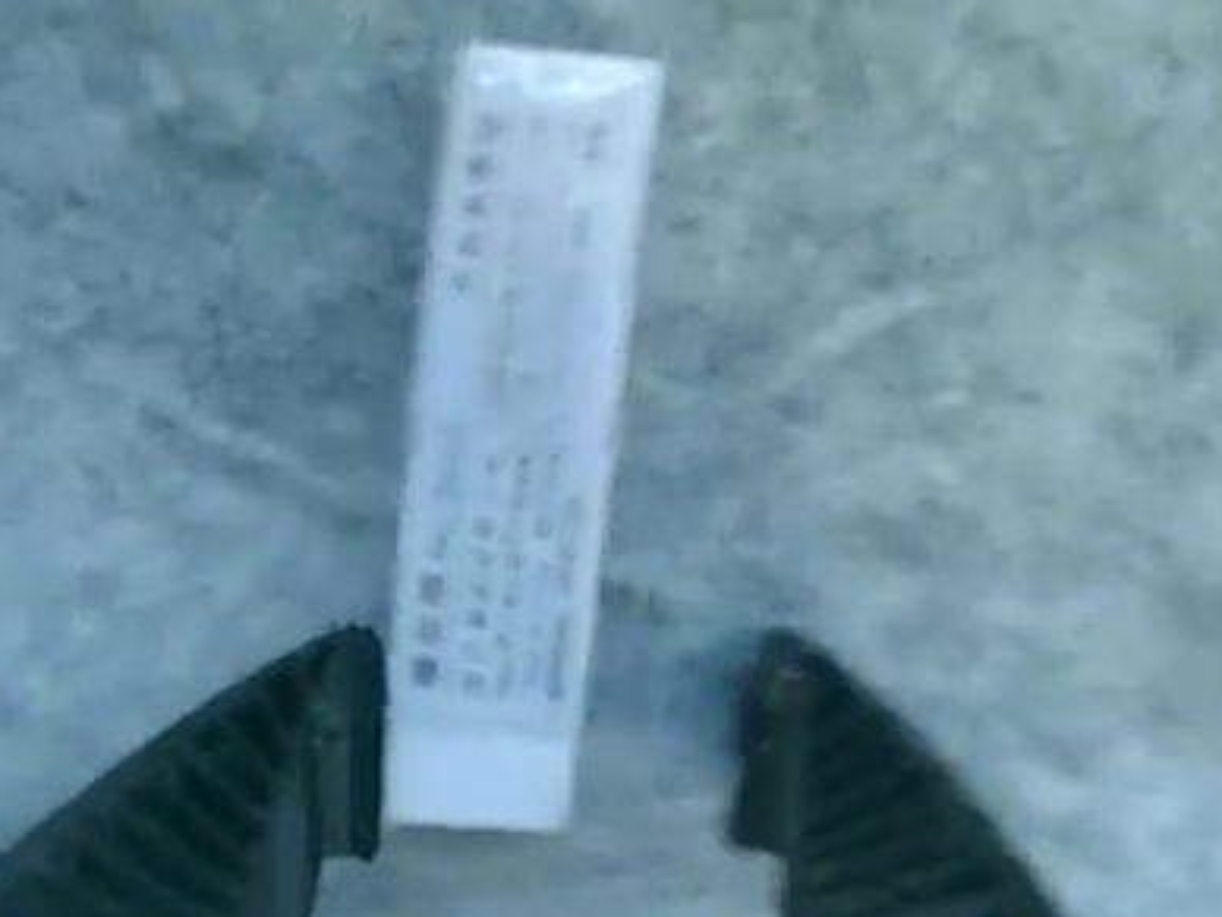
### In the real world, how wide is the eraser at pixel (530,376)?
approx. 1.8 cm

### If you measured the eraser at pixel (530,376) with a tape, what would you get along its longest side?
approx. 6.8 cm

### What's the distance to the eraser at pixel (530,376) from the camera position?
approx. 12.2 cm

